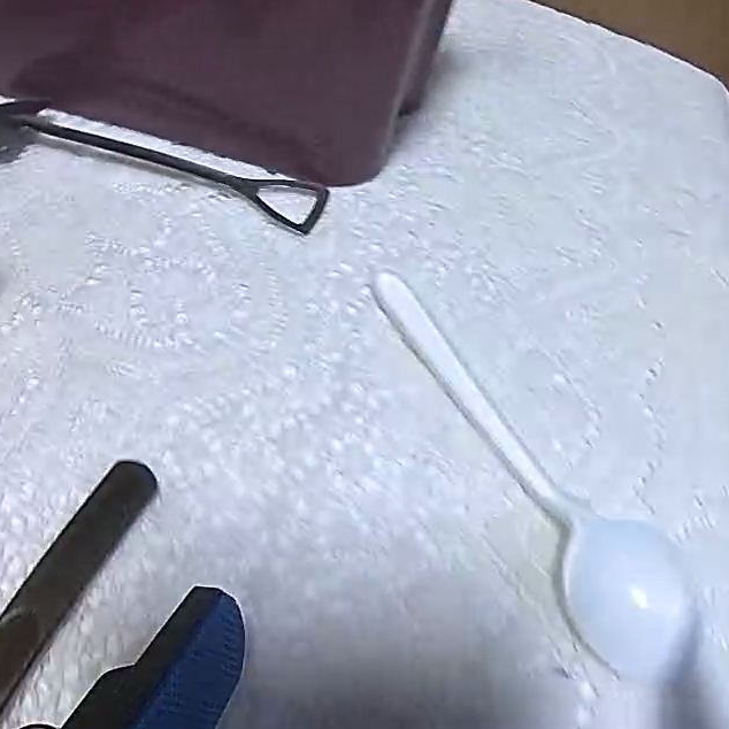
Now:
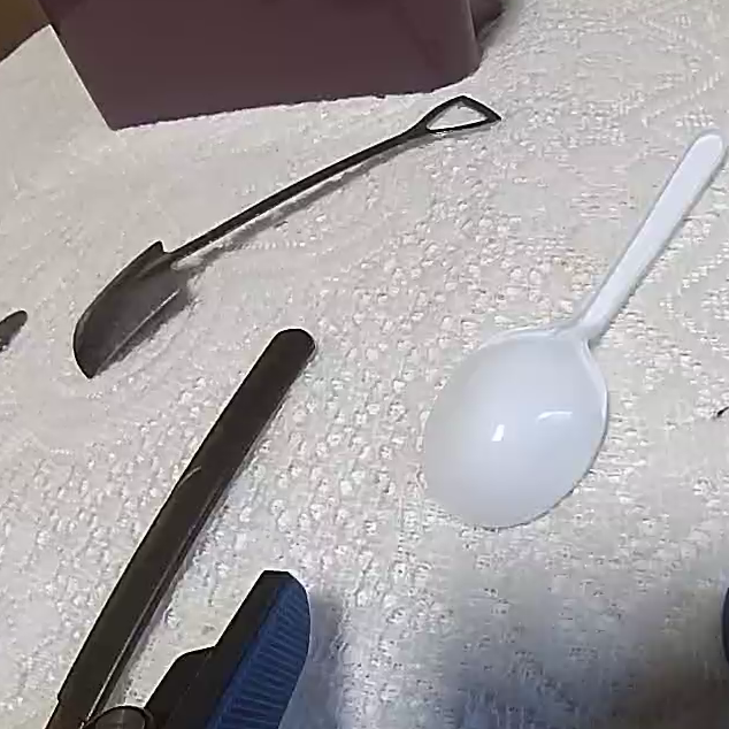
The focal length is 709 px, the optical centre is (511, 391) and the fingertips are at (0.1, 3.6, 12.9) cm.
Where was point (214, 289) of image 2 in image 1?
[53, 370]
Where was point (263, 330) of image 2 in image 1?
[102, 447]
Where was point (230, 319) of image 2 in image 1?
[67, 419]
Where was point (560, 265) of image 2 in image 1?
[423, 463]
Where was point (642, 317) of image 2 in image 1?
[495, 547]
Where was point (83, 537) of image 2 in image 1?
out of view
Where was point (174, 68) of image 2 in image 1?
[67, 52]
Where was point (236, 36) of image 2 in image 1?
[145, 49]
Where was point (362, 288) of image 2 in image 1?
[215, 430]
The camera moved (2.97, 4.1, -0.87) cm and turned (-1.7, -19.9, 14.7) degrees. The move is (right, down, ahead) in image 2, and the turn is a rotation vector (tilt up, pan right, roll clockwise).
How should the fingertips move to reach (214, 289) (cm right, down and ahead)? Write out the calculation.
In image 1: (53, 370)
Lens distortion: too large to triangulate
Depth by eye ~ 18.9 cm
Right of the camera ~ -8.5 cm
Down from the camera ~ -2.9 cm
From the fingertips = (right, down, depth) - fingertips = (-8.5, -2.9, 18.9) - (0.1, 3.6, 12.9) = (-8.6, -6.5, 6.0) cm
Between the fingers? no
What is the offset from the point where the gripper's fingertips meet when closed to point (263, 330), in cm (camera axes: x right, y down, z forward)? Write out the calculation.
In image 1: (102, 447)
Lens distortion: too large to triangulate
Depth by eye ~ 17.6 cm
Right of the camera ~ -6.4 cm
Down from the camera ~ -1.6 cm
From the fingertips = (right, down, depth) - fingertips = (-6.4, -1.6, 17.6) - (0.1, 3.6, 12.9) = (-6.5, -5.2, 4.7) cm
Between the fingers? no
